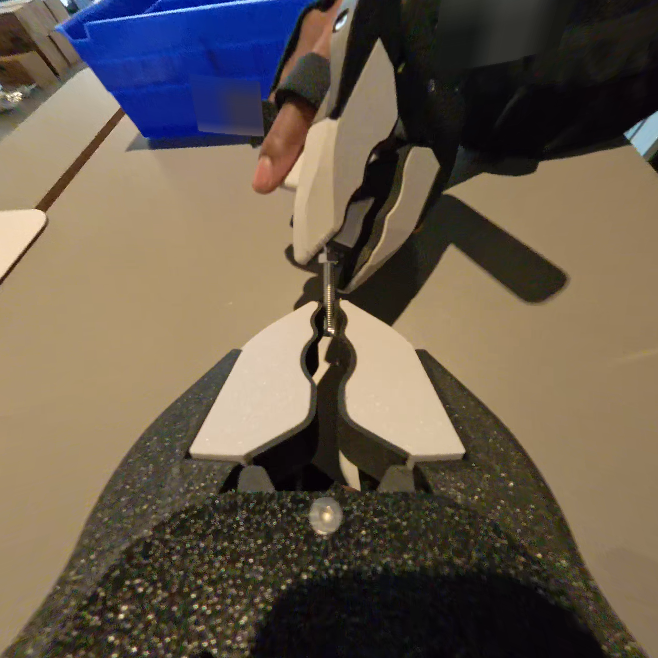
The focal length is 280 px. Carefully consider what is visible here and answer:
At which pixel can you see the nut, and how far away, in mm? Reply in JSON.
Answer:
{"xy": [328, 257], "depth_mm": 129}

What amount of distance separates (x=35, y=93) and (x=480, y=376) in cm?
273.9

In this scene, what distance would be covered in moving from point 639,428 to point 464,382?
3.36 inches

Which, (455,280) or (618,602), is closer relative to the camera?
(618,602)

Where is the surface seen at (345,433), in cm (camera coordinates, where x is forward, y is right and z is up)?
(7.4, 0.4, -2.8)

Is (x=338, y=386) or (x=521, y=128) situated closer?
(x=338, y=386)

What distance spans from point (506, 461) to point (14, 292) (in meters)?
0.37

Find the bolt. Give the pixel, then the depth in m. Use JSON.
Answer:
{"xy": [328, 295], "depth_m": 0.138}

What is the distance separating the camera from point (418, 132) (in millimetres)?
146

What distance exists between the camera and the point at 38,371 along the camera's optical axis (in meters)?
0.20

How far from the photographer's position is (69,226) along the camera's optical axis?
0.28 meters

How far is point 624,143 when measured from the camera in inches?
10.00

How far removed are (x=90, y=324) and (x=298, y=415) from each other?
230 millimetres

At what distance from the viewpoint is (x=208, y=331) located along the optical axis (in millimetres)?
201

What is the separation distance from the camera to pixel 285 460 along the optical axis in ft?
0.23

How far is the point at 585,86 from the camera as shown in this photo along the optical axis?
0.22 metres

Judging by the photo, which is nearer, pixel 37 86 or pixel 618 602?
pixel 618 602

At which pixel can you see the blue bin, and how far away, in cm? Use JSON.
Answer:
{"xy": [171, 60], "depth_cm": 27.4}

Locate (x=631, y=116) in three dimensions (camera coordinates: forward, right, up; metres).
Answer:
(0.240, 0.263, 0.185)

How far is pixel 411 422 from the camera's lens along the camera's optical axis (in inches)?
2.84
